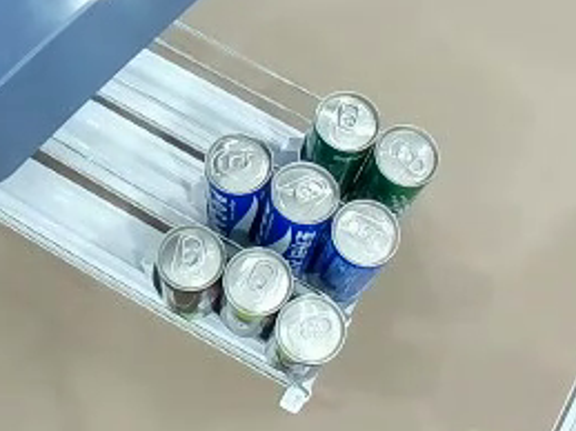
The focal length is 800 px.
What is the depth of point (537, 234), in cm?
73.8
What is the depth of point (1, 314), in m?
0.68
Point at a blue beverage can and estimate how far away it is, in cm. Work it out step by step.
Position in the image: (305, 196)
Opposite edges: (267, 200), (325, 228)
Span in the image = sqrt((325 - 267)^2 + (228 - 200)^2) = 64 px
Real span ≈ 4.3 cm
Depth = focal length * real span / span in the image = 800 * 4.3 / 64 = 53.8 cm
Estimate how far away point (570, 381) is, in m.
0.70
